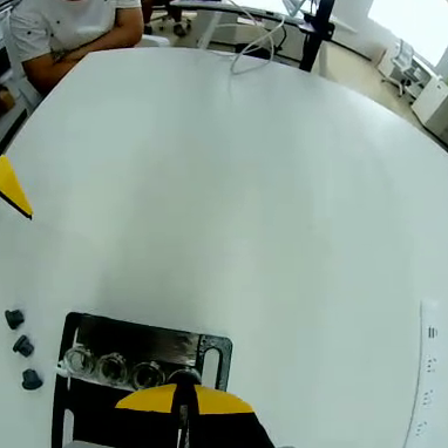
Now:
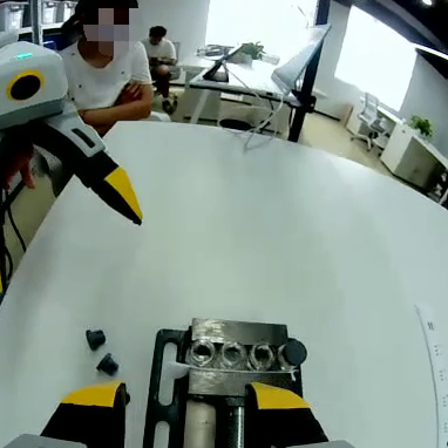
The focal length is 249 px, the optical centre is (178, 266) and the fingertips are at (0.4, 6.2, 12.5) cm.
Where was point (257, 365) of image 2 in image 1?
[137, 387]
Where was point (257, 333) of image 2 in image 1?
[150, 344]
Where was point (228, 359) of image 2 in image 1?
[105, 374]
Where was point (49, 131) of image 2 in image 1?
out of view
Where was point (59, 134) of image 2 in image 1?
out of view
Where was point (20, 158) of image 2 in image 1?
out of view
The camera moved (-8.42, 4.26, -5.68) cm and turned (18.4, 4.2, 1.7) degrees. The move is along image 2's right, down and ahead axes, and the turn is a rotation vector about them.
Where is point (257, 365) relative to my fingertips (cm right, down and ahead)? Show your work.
In image 1: (137, 387)
Lens distortion: large, but it has little effect on this depth
With the camera's turn undone = (137, 387) rotated by (-18.4, -4.2, -1.7) degrees = (111, 515)
Shift in y = 515 - 365 = 150 px
Pixels from centre = 515 - 266 = 249 px
Depth = (focal length * move down - pixels from centre * move ahead) / shift = (249 * 4.26 - 249 * (-5.68)) / 150 = (1060.74 - (-1414.32)) / 150 = 2475.06 / 150 = 16.5 cm
Right of the camera ~ 5.7 cm
Down from the camera ~ 7.2 cm
Offset = (right, down, depth) - fingertips = (5.7, 7.2, 16.5) - (0.4, 6.2, 12.5) = (5.3, 1.0, 4.0) cm
Between the fingers? no
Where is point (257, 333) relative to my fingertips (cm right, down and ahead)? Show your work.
In image 1: (150, 344)
Lens distortion: small
With the camera's turn undone = (150, 344) rotated by (-18.4, -4.2, -1.7) degrees = (129, 449)
Shift in x = 129 - 257 = -128 px
Pixels from centre = 129 - 178 = -49 px
Depth = (focal length * move right - pixels from centre * move ahead) / shift = (249 * (-8.42) - (-49) * (-5.68)) / (-128) = (-2096.58 - 278.32) / (-128) = -2374.9 / (-128) = 18.6 cm
Right of the camera ~ 6.2 cm
Down from the camera ~ 5.3 cm
Offset = (right, down, depth) - fingertips = (6.2, 5.3, 18.6) - (0.4, 6.2, 12.5) = (5.8, -0.9, 6.1) cm
Between the fingers? no
